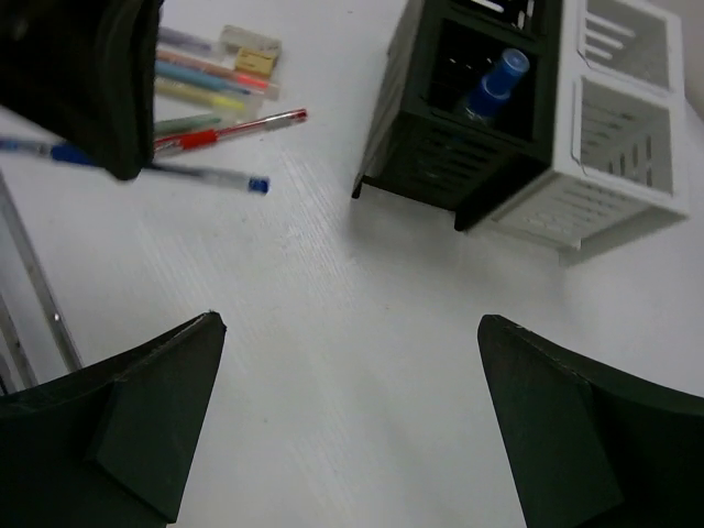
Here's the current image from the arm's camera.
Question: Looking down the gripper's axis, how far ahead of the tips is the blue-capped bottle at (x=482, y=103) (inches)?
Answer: Still 8 in.

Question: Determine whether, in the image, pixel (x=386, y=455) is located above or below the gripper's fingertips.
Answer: Pixel (x=386, y=455) appears below the gripper's fingertips in the image.

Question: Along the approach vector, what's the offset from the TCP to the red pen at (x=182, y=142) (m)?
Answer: About 0.22 m.

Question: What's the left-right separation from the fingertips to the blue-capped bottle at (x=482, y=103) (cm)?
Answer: Roughly 9 cm to the right for the blue-capped bottle at (x=482, y=103).

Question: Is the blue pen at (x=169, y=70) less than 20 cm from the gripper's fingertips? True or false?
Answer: False.

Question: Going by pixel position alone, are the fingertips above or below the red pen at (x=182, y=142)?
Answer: The fingertips appear below the red pen at (x=182, y=142) in the image.

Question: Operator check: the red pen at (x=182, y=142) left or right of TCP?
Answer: I'd say left.

